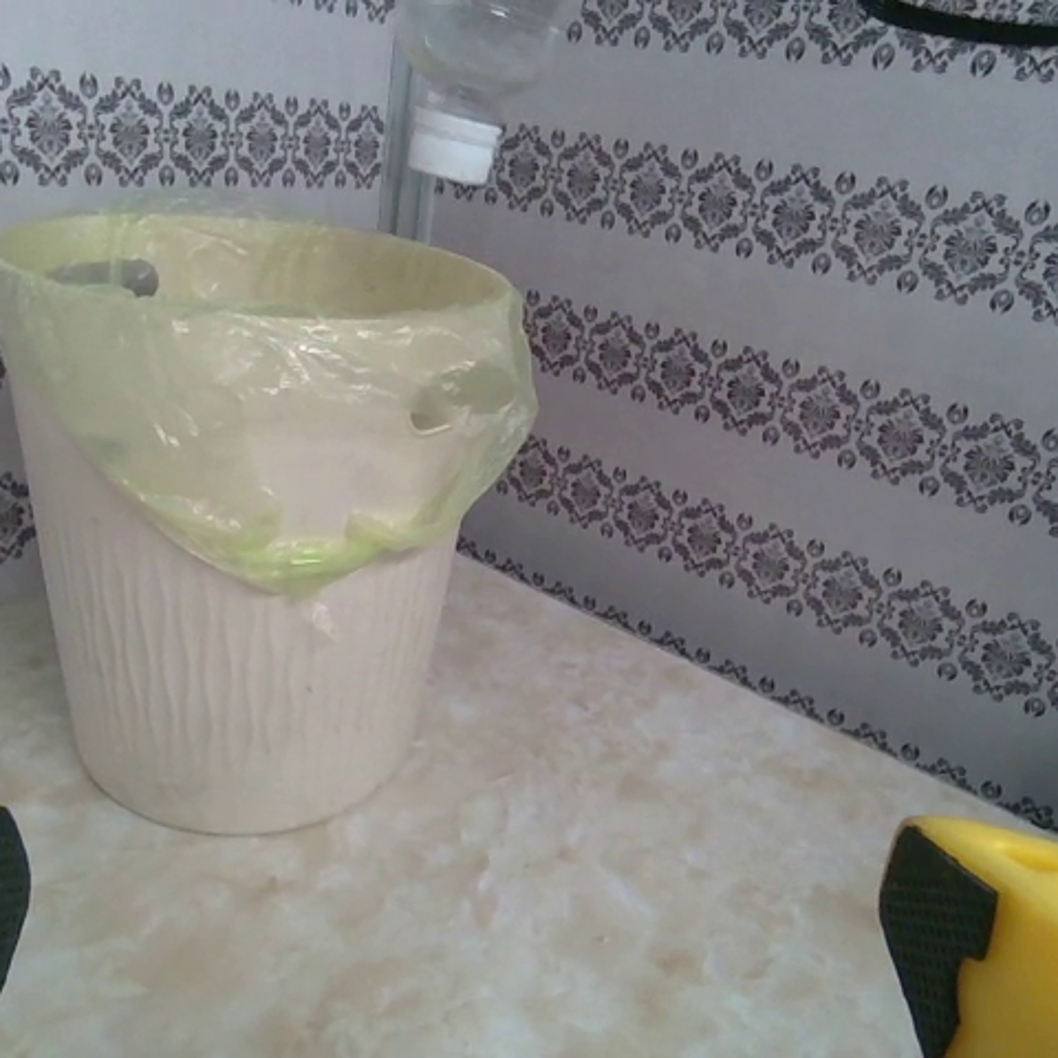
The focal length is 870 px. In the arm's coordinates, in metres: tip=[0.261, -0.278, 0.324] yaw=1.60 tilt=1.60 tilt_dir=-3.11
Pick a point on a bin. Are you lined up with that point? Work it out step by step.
Bin: pixel (267, 406)
Spot straight below the gripper: below the picture
Gap right in the picture ≈ -0.068 m
Gap up in the picture ≈ 0.263 m
Picture right, in the arm's axes = (cos(yaw), sin(yaw)) = (cos(1.60), sin(1.60)) = (-0.029, 1.000)
Picture up, in the arm's axes = (-sin(yaw), cos(yaw)) = (-1.000, -0.029)
Move = gap right * picture right + gap up * picture up = -0.068 * (-0.029, 1.000) + 0.263 * (-1.000, -0.029) = (-0.261, -0.076) m
Goal = tip + move = (0.261, -0.278) + (-0.261, -0.076) = (0.000, -0.354) m
Length of the move = sqrt((-0.261)^2 + (-0.076)^2) = 0.272 m
Lined up (within 0.02 m)? 0.272 >= 0.02, so no
